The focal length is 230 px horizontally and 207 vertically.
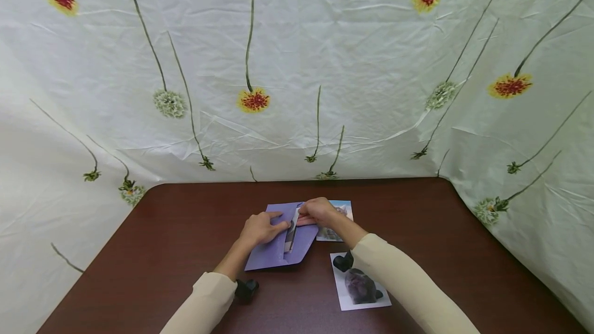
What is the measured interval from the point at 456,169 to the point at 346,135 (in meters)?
0.410

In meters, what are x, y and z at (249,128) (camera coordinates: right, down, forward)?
(-0.119, -0.107, 0.572)

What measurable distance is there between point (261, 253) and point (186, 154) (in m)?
0.369

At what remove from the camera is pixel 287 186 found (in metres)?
0.798

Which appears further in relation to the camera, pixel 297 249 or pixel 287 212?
pixel 287 212

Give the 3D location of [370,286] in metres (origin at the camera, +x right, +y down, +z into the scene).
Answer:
(0.159, 0.285, 0.479)

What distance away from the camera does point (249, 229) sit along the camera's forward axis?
0.487 meters

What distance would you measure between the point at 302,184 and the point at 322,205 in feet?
0.913

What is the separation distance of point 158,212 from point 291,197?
1.319ft

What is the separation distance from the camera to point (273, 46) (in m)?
0.438

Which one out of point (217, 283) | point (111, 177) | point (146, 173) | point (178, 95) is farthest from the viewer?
point (146, 173)

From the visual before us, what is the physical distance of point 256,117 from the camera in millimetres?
550

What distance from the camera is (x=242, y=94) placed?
0.509 meters

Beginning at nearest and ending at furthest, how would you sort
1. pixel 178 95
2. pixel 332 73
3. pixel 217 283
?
pixel 217 283
pixel 332 73
pixel 178 95

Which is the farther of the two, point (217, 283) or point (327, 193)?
point (327, 193)

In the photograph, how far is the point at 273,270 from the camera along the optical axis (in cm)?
52.9

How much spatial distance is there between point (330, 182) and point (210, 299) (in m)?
0.548

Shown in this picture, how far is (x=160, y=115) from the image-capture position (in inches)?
22.53

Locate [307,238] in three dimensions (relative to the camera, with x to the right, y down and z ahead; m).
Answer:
(0.026, 0.187, 0.534)

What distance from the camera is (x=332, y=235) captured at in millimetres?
581

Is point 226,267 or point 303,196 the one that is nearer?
point 226,267

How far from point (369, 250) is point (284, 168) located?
37.0cm

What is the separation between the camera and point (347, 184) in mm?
799
